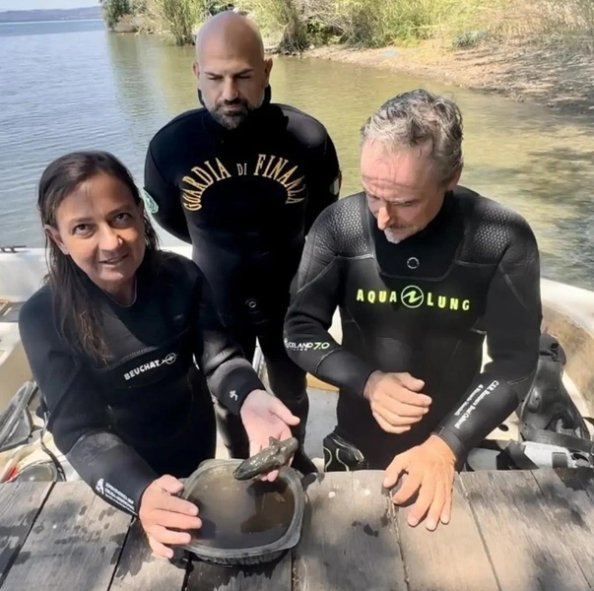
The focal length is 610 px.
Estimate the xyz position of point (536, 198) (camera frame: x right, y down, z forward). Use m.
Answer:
(2.75, -1.11, 6.98)

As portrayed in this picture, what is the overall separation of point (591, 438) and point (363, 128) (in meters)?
1.47

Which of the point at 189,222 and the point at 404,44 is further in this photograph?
the point at 404,44

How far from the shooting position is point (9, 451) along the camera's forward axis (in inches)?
94.0

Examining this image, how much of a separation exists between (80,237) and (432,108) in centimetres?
78

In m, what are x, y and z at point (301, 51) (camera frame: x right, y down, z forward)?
(0.15, -7.27, 18.12)

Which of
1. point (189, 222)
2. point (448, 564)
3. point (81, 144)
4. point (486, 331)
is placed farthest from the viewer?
point (81, 144)

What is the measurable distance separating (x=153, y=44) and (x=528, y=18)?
54.4ft

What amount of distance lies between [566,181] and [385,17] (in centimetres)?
1058

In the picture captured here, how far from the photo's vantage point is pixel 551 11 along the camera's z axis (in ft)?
39.8

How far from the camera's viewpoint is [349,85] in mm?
12984

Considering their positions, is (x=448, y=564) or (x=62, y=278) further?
(x=62, y=278)

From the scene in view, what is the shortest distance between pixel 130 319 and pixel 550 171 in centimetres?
750

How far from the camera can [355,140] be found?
8961 millimetres

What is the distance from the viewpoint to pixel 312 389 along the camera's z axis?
3002mm

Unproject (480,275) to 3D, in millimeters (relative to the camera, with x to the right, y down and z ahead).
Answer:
(433, -48, 1436)

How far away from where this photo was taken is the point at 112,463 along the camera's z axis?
1.17 m

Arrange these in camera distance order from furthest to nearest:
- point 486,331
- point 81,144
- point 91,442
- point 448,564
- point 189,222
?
point 81,144
point 189,222
point 486,331
point 91,442
point 448,564

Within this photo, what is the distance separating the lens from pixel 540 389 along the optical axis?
2.19m

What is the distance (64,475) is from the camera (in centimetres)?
195

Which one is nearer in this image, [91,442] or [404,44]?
[91,442]

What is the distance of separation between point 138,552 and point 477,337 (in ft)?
3.07

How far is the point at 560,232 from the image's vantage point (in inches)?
241
